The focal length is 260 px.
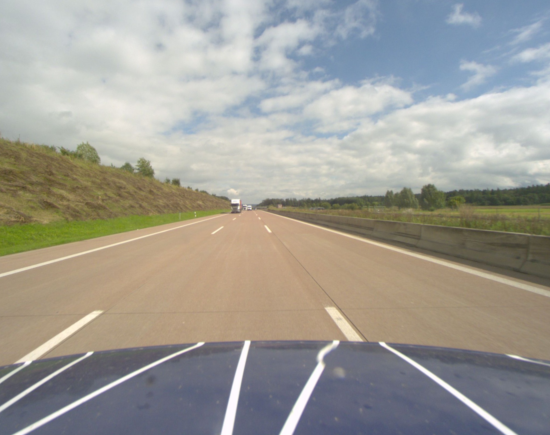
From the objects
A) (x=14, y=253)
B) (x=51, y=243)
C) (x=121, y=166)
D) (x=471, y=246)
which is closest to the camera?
(x=471, y=246)

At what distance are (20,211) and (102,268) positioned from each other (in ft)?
48.9

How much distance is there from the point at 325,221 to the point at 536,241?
15.4 m

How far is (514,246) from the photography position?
650cm

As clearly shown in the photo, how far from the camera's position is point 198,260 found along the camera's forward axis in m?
8.24

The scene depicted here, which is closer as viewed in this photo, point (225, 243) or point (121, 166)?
point (225, 243)

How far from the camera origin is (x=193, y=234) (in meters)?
16.6

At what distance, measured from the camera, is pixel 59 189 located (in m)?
22.7

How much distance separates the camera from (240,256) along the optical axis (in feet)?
29.1

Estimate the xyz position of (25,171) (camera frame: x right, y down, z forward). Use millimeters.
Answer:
(-22940, -4176, 21576)

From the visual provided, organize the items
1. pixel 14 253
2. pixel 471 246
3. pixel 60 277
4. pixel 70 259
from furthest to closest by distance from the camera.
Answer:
pixel 14 253 → pixel 70 259 → pixel 471 246 → pixel 60 277

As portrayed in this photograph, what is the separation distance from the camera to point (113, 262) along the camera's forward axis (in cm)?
798

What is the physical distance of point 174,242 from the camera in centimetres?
1275

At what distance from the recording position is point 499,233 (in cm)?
715

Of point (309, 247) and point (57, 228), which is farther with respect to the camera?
point (57, 228)

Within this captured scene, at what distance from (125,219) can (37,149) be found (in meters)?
15.9

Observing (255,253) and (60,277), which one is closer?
(60,277)

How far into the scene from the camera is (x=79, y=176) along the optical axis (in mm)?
30112

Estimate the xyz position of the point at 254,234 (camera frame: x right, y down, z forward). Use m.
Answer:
(-1.32, 0.99, 15.82)

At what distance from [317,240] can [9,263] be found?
38.8 feet

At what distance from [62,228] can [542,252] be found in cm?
2354

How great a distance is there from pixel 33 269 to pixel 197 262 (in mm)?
4882

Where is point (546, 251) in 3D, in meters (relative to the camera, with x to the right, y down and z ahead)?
(5.32, 0.67, 5.84)
